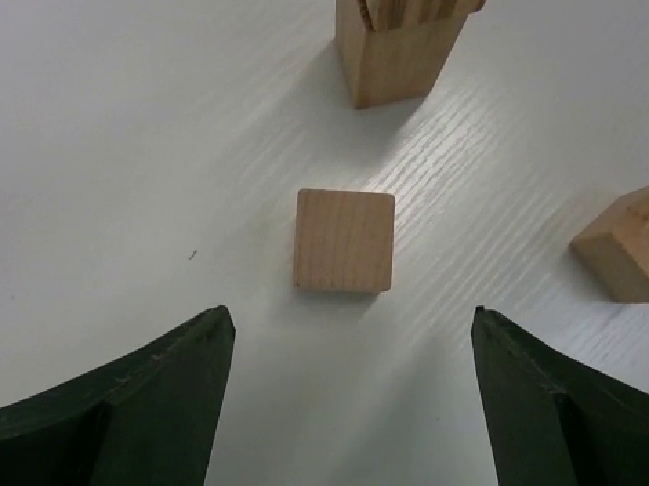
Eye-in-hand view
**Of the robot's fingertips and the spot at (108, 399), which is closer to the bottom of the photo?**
the spot at (108, 399)

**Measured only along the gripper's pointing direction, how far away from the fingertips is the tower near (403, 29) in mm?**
57 mm

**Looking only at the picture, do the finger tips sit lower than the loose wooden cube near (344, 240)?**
yes

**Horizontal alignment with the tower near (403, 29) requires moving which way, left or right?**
right

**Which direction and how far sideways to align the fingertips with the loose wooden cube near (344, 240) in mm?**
left by 2 mm

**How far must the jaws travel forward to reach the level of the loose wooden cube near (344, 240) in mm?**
27 mm

